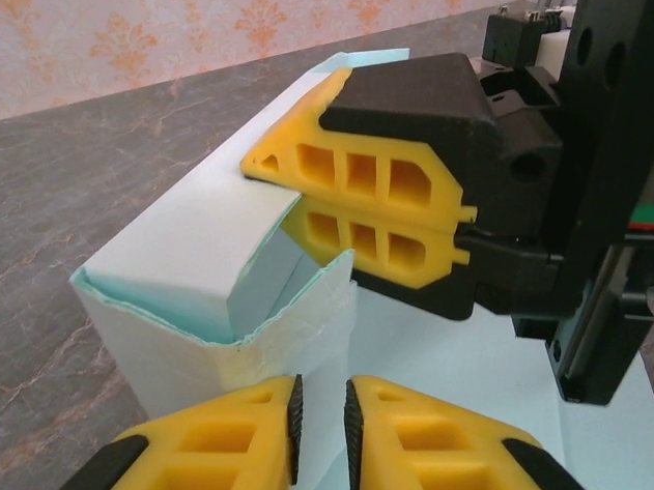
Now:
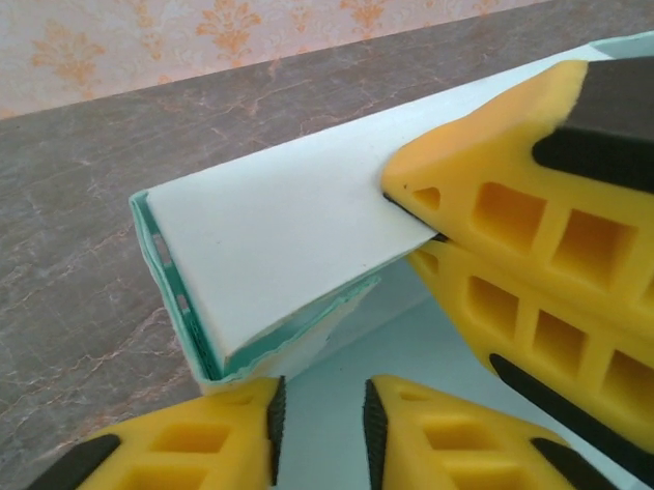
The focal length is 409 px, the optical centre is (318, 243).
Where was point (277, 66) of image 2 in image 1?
[178, 86]
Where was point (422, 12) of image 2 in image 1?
[312, 33]
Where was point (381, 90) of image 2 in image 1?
hidden
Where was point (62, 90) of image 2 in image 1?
out of view
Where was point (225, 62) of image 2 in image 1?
[124, 83]
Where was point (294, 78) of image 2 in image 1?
[197, 96]
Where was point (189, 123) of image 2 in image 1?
[91, 145]
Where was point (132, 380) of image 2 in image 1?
[56, 403]
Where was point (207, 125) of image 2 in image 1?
[111, 146]
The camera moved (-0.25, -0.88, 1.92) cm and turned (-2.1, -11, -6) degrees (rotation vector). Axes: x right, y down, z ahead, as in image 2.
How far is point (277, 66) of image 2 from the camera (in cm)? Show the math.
Same point in image 1: (178, 86)
Lens distortion: small
With the camera's turn undone = (178, 86) rotated by (2.1, 11, 6) degrees = (277, 66)
Parallax in x = 277 − 277 = 0 px, too small to triangulate
Estimated depth ≈ 39.8 cm
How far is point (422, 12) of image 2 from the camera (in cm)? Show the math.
Same point in image 1: (312, 33)
Lens distortion: small
With the camera's turn undone = (312, 33) rotated by (2.1, 11, 6) degrees = (416, 14)
Parallax in x = 416 − 422 = -6 px, too small to triangulate
Estimated depth ≈ 43.5 cm
